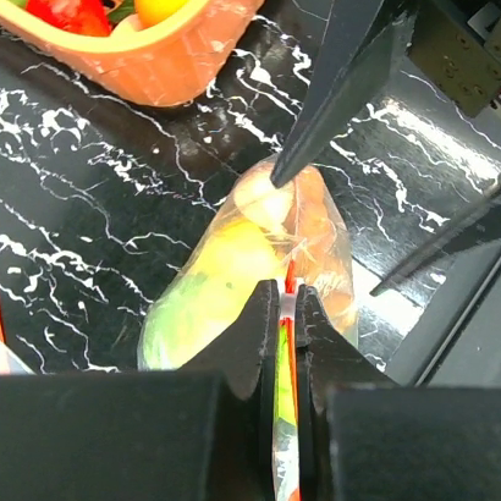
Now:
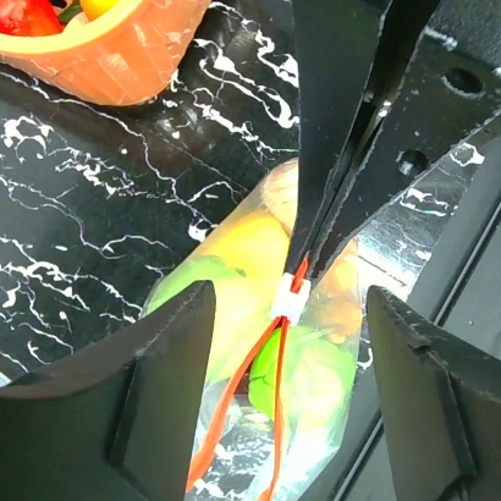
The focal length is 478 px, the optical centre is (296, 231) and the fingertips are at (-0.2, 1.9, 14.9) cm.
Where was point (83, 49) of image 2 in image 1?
[132, 53]
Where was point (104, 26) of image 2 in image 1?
[156, 34]
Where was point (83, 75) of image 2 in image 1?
[129, 75]
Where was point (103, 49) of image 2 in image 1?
[153, 54]
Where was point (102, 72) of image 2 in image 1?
[146, 75]
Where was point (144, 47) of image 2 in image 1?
[189, 55]
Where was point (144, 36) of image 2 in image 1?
[191, 45]
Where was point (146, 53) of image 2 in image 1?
[189, 60]
